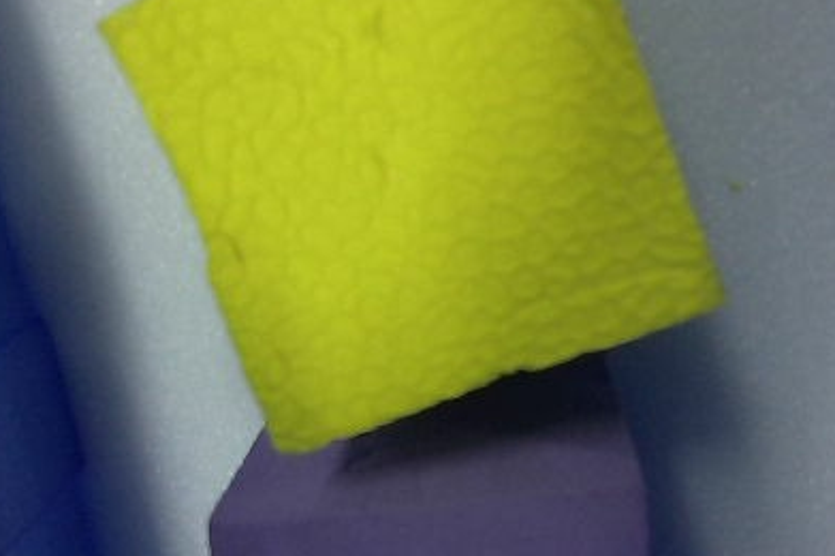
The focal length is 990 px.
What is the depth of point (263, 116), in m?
0.114
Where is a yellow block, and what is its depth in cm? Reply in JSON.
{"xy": [396, 93], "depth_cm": 11.3}
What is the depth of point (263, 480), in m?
0.141
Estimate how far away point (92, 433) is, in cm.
19.4
